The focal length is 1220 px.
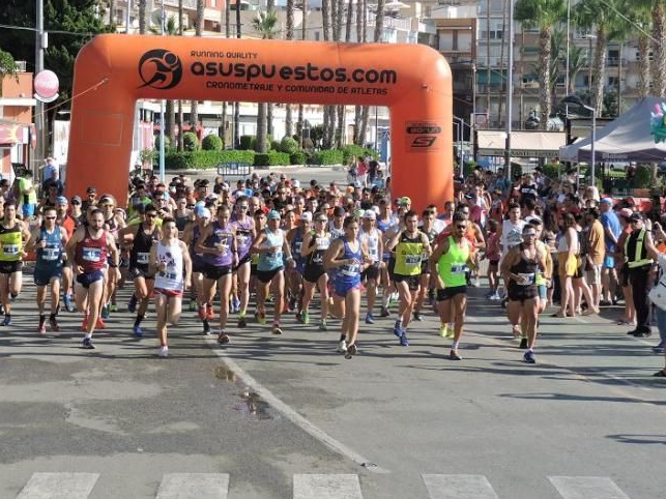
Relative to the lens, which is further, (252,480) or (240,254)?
(240,254)

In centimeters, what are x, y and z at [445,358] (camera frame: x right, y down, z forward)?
(133, 128, 1443)

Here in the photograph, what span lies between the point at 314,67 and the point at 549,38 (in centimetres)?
5460

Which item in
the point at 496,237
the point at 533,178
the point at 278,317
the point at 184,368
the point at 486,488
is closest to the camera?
the point at 486,488

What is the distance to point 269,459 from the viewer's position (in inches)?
365

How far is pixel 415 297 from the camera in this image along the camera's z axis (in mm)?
17158

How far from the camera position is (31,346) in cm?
1461

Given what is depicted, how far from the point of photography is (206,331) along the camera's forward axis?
51.5 feet

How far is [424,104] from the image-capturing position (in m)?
24.8

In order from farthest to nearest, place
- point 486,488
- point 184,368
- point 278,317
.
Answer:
1. point 278,317
2. point 184,368
3. point 486,488

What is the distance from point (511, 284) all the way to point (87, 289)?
506 centimetres

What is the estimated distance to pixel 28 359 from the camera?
1366 centimetres

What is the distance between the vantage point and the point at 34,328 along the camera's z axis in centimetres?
1603

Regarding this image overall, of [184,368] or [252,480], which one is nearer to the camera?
[252,480]

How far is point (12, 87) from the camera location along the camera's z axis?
48772 millimetres

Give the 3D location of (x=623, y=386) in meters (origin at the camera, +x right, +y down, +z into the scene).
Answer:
(3.03, 1.44, 12.91)

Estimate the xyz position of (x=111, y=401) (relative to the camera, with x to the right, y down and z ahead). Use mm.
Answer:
(-2075, 1421, 11404)

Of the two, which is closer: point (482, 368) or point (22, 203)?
point (482, 368)

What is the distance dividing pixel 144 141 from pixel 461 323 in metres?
39.7

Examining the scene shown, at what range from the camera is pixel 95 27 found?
183ft

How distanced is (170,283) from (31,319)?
12.0ft

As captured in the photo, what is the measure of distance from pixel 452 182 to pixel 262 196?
4535mm

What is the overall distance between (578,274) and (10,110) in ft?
114
